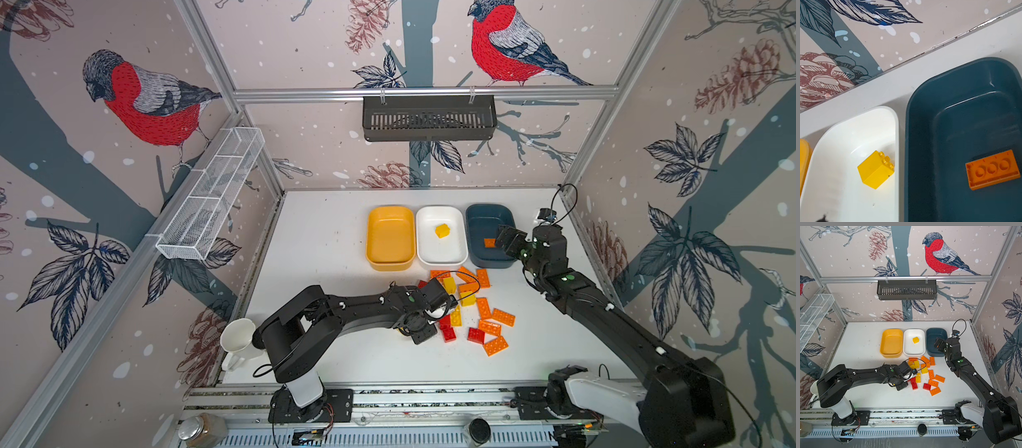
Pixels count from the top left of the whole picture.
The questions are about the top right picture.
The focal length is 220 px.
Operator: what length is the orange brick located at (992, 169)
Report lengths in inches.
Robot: 2.5 in
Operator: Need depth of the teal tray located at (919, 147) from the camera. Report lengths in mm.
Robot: 317 mm
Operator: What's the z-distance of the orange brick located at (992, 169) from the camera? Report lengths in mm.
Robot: 286 mm
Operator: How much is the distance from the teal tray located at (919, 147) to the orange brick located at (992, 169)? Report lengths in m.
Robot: 0.102 m
